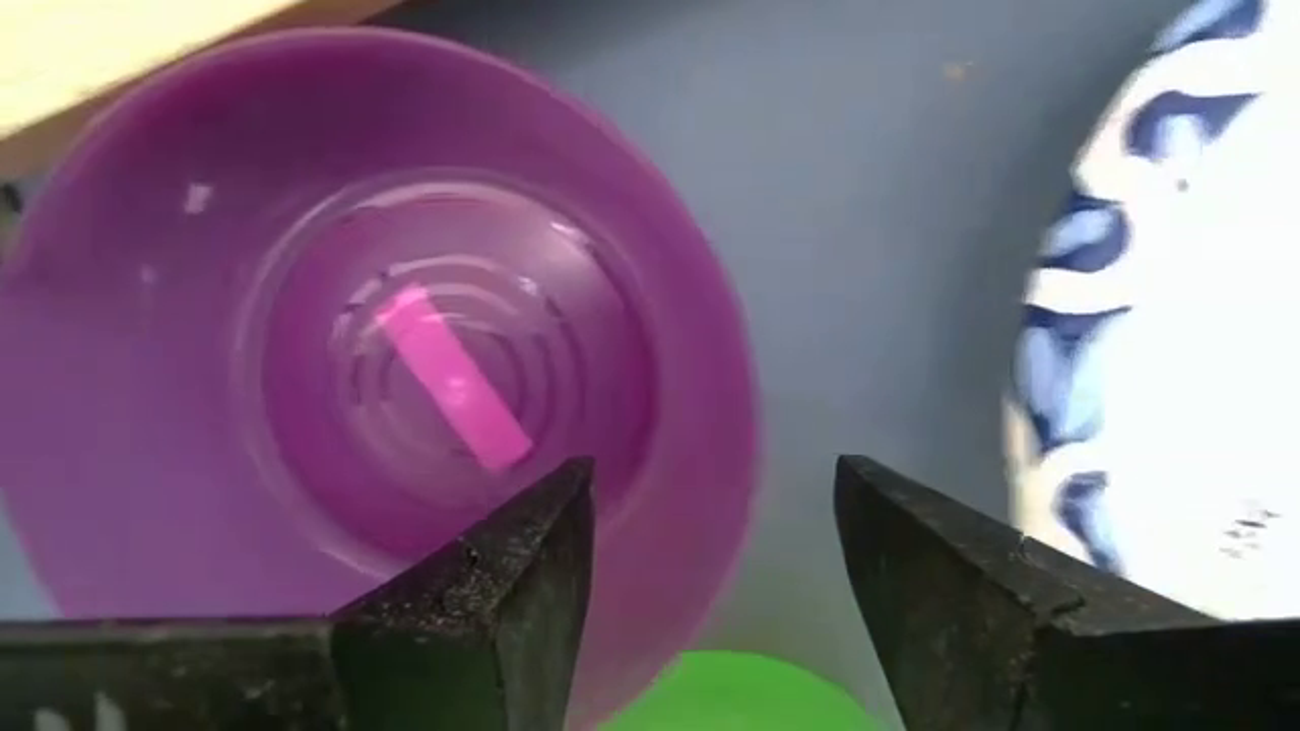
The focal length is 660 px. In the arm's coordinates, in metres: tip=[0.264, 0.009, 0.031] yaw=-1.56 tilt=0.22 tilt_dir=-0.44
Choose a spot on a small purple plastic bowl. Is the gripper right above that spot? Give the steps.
Small purple plastic bowl: at (386, 386)
Spot straight below the gripper: (693, 444)
Error right in the picture ≈ -0.062 m
Error up in the picture ≈ 0.013 m
Picture right, in the arm's axes = (cos(yaw), sin(yaw)) = (cos(-1.56), sin(-1.56)) = (0.011, -1.000)
Picture up, in the arm's axes = (-sin(yaw), cos(yaw)) = (1.000, 0.011)
Move = error right * picture right + error up * picture up = -0.062 * (0.011, -1.000) + 0.013 * (1.000, 0.011) = (0.012, 0.062) m
New position = tip + move = (0.264, 0.009) + (0.012, 0.062) = (0.276, 0.071) m
Distance to move = sqrt(0.012^2 + 0.062^2) = 0.063 m
Lined up (within 0.02 m)? 0.063 >= 0.02, so no
